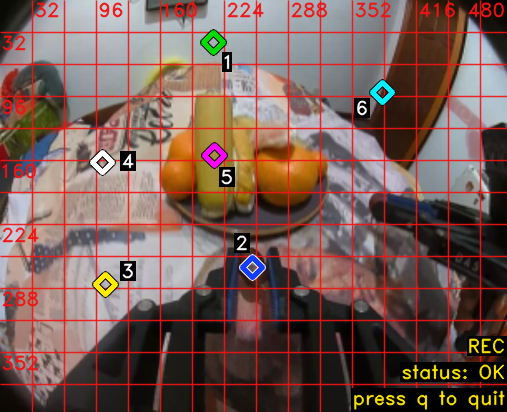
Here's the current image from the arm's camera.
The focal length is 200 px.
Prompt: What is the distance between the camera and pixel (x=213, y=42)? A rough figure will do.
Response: 989 mm

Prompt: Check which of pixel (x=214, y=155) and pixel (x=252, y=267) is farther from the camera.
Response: pixel (x=214, y=155)

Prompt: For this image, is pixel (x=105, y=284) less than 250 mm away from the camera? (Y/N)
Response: Y

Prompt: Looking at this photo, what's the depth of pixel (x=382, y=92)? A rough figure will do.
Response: 1571 mm

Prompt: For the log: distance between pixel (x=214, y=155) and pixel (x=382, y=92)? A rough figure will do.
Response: 2383 mm

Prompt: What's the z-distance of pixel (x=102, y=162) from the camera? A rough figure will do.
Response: 205 mm

